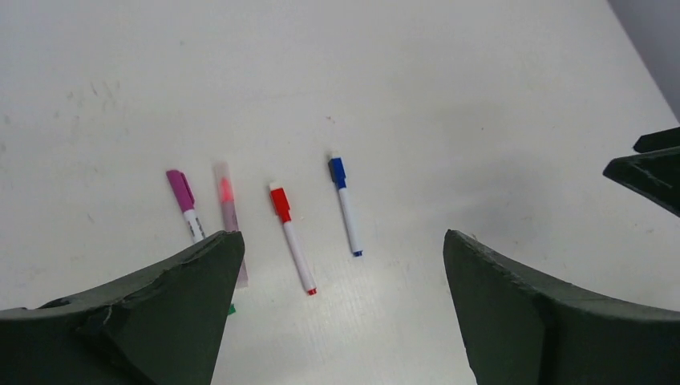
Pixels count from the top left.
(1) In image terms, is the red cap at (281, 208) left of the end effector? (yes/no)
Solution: Yes
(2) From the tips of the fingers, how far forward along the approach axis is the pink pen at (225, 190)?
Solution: Approx. 5.2 inches
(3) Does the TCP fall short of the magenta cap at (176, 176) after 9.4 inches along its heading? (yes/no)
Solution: No
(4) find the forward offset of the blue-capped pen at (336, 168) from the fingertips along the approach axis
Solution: Approx. 6.8 inches
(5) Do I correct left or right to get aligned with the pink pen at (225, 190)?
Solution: Left
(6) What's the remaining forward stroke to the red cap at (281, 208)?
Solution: Approx. 4.9 inches
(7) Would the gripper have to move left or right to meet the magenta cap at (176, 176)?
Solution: Left
